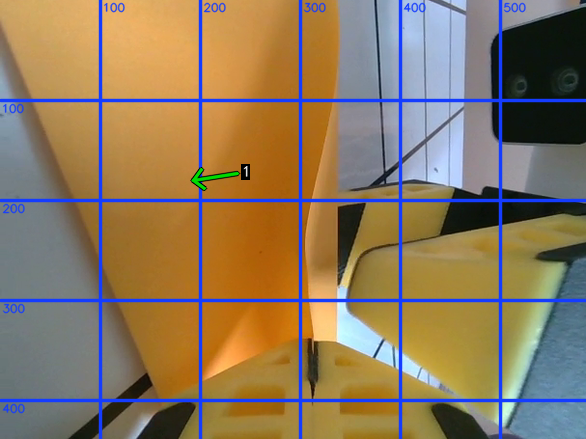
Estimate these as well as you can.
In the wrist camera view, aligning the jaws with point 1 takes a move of 1.1 inches to the left and 1.6 inches up.
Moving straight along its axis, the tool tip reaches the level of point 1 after 0.6 inches.
